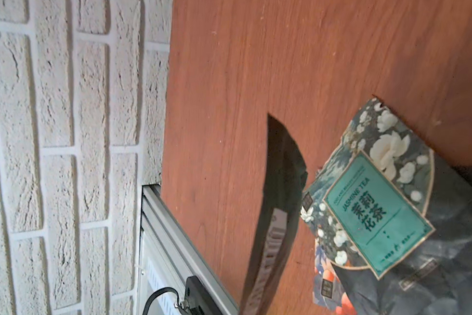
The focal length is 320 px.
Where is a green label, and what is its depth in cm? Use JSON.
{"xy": [385, 225], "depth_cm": 16.0}
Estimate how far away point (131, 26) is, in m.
0.456
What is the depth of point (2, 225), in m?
0.469
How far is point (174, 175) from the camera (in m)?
0.429
